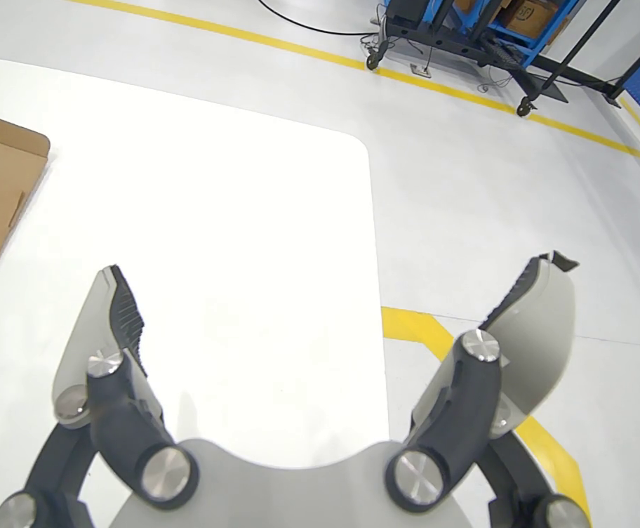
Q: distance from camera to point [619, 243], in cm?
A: 155.8 cm
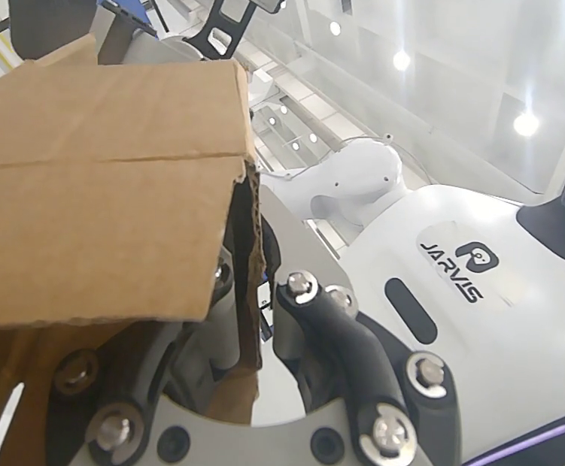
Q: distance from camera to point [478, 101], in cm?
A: 433.0 cm
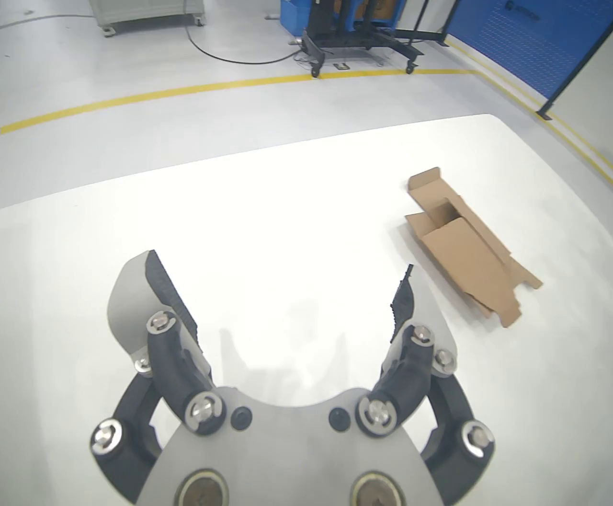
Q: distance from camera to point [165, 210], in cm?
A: 28.8 cm
